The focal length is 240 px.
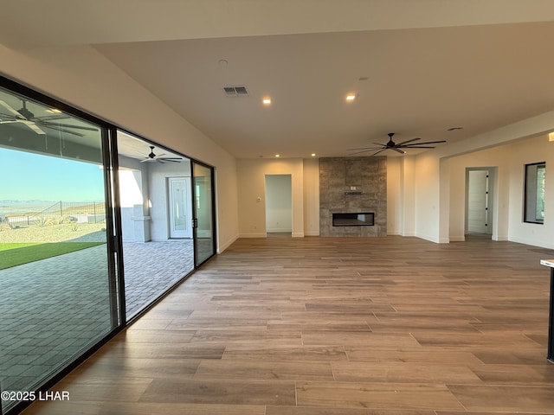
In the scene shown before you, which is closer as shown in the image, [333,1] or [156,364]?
[333,1]

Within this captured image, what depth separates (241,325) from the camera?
8.66 feet

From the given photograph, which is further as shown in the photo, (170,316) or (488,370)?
(170,316)

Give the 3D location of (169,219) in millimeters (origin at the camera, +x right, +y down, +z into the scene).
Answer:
(-3857, 418, 8484)

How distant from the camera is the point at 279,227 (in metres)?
10.2

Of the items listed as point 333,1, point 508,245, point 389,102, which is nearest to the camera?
point 333,1

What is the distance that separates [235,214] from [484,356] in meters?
7.14

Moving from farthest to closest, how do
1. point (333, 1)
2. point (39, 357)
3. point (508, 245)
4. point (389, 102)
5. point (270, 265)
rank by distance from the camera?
point (508, 245) → point (270, 265) → point (389, 102) → point (39, 357) → point (333, 1)

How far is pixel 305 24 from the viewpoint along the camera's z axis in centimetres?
146

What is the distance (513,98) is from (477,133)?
2274 millimetres

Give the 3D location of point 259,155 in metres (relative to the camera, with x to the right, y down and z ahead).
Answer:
(-0.59, -1.74, 7.88)

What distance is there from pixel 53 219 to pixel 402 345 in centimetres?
328

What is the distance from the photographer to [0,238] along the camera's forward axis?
1.57m

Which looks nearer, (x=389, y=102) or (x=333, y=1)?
(x=333, y=1)

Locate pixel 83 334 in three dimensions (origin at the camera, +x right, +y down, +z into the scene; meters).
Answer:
(-1.81, 1.19, 2.22)

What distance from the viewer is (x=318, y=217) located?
8.79 metres

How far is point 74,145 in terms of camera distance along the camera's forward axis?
211cm

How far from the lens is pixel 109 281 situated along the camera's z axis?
2502mm

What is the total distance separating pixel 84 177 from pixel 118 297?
4.36 ft

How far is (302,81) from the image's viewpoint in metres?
2.86

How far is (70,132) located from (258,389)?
2632 mm

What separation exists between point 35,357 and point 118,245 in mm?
1066

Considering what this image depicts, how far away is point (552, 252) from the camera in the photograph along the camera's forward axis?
228 inches
